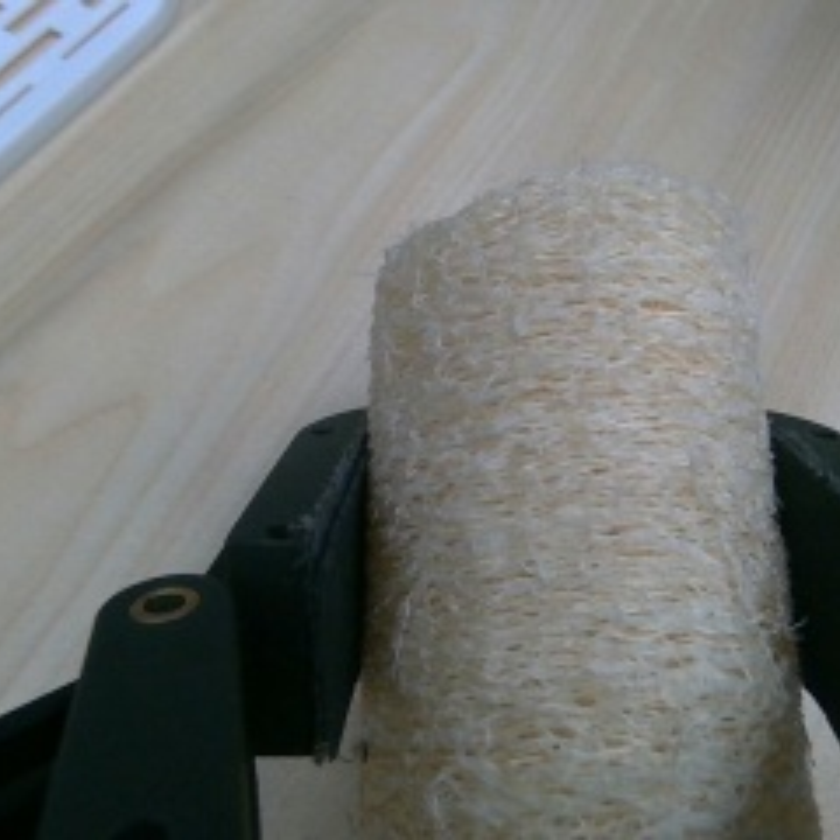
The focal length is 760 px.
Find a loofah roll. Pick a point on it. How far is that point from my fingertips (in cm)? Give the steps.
Where the fingertips would meet: pixel (561, 470), depth ≈ 11.4 cm
Loofah roll: pixel (582, 691), depth ≈ 5.5 cm
Forward = object depth - fingertip depth = 5.5 - 11.4 = -5.9 cm
Right of the fingertips ≈ -0.3 cm
Down from the fingertips ≈ 1.2 cm
Straight-line distance = sqrt(forward^2 + right^2 + down^2) = sqrt((-5.9)^2 + (-0.3)^2 + 1.2^2) = 6.0 cm
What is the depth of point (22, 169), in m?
0.162
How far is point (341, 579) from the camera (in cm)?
7.3
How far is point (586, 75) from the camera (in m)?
0.180
